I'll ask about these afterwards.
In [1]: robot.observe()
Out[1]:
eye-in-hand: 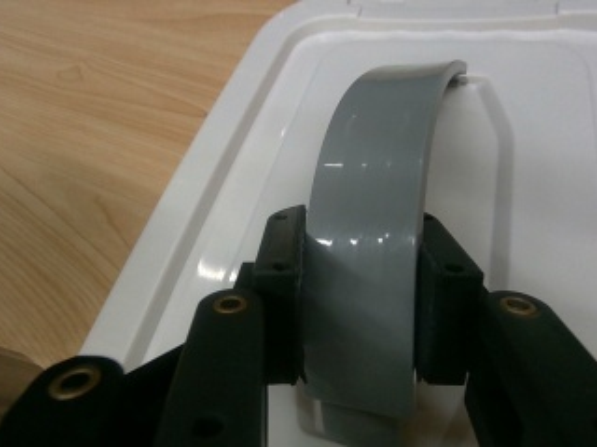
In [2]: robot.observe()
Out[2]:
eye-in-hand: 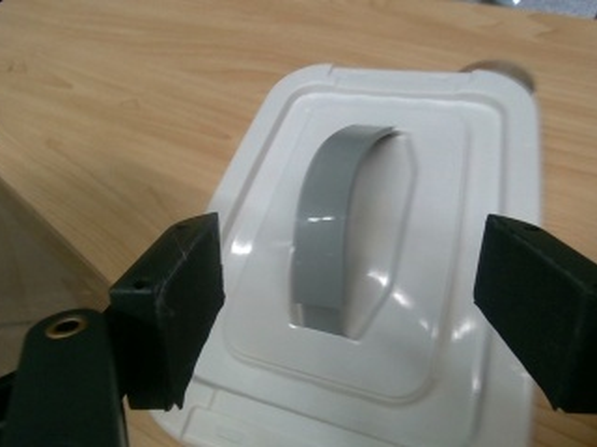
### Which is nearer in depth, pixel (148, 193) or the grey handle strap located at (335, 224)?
The grey handle strap located at (335, 224).

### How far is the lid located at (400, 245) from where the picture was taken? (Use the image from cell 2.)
20.4 cm.

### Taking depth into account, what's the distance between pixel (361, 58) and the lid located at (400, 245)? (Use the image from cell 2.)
16.0 cm.

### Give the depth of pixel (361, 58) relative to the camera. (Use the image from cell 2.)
29.4 cm.

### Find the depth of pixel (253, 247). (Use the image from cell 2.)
22.4 cm.

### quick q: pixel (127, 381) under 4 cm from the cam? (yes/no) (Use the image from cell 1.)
No.

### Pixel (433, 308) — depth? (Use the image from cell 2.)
18.6 cm.

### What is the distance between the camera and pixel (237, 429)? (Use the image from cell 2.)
17.5 cm.

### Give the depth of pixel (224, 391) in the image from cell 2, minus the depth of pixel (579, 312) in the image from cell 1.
7.0 cm.

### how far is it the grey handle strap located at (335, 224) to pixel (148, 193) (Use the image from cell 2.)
14.8 cm.

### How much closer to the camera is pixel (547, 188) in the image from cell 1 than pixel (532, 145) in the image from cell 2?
7.6 cm.

